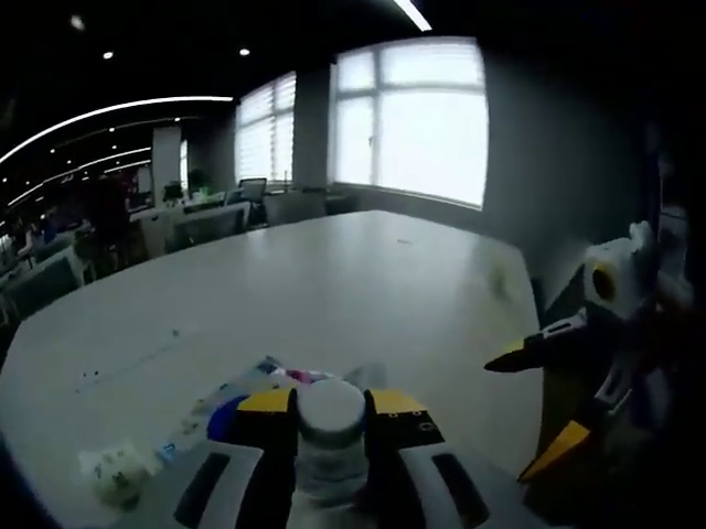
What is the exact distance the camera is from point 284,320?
0.424m

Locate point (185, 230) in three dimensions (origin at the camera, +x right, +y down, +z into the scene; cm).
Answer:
(-69.5, -20.5, 82.6)

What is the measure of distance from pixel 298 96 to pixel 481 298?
315.9cm

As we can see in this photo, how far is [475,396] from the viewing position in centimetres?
26.7

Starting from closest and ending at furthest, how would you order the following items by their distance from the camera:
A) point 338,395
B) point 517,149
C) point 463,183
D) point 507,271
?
1. point 338,395
2. point 507,271
3. point 517,149
4. point 463,183

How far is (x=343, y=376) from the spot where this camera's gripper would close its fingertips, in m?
0.207

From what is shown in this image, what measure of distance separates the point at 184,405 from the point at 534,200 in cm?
203.7

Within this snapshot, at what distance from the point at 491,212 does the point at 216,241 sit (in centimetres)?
183.3

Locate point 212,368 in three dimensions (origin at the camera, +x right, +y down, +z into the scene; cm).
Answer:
(-20.9, 14.1, 30.2)

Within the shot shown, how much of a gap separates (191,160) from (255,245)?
16.719 feet

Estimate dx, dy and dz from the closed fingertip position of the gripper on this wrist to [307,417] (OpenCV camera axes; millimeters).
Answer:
(-13, 6, -43)

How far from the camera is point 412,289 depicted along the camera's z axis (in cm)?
53.3

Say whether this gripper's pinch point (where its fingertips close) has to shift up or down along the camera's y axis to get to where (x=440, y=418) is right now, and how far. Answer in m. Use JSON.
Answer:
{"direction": "down", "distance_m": 0.129}

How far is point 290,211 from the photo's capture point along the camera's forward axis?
155.1cm

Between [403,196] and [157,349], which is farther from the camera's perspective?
[403,196]

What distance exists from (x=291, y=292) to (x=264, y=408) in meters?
0.443

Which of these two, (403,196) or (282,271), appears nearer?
(282,271)

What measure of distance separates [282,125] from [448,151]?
2.367m

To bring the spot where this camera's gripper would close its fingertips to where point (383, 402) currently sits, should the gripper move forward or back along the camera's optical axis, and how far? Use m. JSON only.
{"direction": "back", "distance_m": 0.041}

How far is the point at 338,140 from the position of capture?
7.792 feet

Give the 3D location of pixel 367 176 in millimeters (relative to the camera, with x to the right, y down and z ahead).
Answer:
(231, -1075, 2312)

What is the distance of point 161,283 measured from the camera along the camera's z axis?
0.529m

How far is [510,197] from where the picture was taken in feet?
4.483

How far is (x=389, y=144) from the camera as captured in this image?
2007 mm

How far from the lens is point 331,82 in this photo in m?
1.975

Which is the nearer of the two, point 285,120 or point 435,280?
point 435,280

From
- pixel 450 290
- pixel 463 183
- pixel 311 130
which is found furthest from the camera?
pixel 311 130
